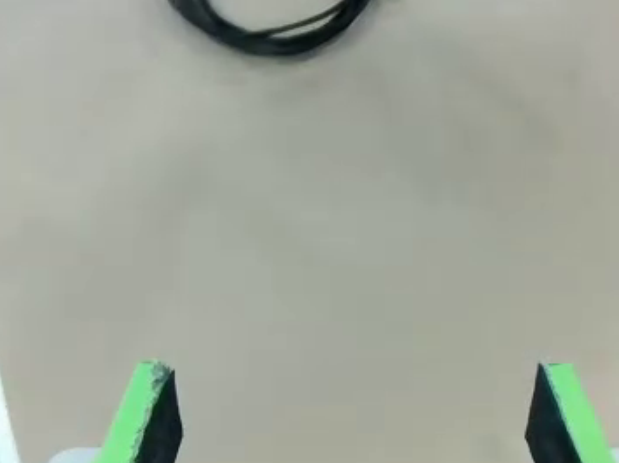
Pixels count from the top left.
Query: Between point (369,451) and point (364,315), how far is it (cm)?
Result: roughly 8.8 centimeters
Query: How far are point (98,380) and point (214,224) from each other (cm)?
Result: roughly 13.2 centimeters
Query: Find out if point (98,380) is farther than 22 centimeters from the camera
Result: yes
